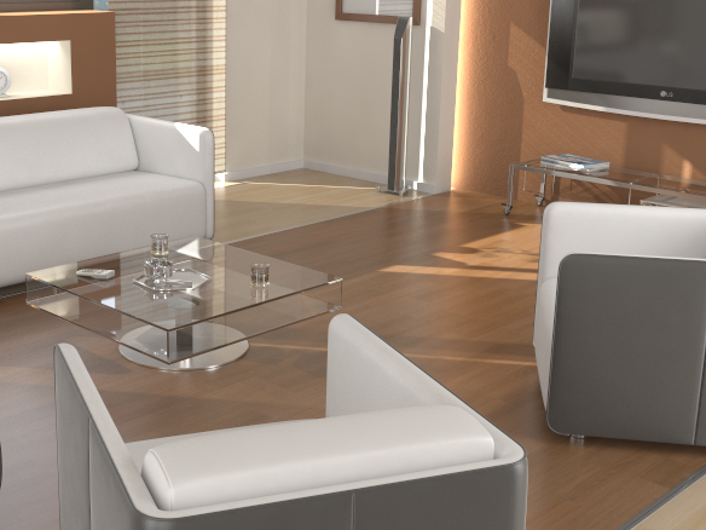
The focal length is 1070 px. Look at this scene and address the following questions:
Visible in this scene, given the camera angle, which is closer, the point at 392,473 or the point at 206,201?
the point at 392,473

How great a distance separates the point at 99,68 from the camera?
6.34m

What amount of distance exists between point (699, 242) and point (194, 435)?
87.8 inches

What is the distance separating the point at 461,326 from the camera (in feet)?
15.5

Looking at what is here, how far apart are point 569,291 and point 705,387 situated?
1.71 ft

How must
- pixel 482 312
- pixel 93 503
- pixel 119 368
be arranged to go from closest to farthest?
1. pixel 93 503
2. pixel 119 368
3. pixel 482 312

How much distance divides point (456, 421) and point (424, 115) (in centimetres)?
533

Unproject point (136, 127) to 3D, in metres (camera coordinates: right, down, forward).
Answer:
(-1.21, -0.77, 5.90)

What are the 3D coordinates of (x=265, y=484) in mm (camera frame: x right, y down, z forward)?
(-152, 377, 1853)

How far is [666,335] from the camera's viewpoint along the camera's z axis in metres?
3.45

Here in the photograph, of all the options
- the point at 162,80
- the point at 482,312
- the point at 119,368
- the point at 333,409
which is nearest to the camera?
the point at 333,409

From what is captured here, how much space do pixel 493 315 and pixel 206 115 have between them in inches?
121

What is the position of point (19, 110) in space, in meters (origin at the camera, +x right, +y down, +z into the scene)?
(-1.91, -0.88, 5.98)

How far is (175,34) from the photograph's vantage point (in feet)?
22.4

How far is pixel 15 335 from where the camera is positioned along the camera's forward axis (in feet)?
14.3

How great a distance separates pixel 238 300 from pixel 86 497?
5.99ft

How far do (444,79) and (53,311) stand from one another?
3.73 metres

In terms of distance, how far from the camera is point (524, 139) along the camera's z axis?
7056 mm

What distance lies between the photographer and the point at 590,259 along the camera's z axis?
341cm

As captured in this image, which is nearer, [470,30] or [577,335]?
[577,335]

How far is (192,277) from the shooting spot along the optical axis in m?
4.23

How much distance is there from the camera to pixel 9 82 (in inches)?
237

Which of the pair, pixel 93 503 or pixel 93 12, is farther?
pixel 93 12
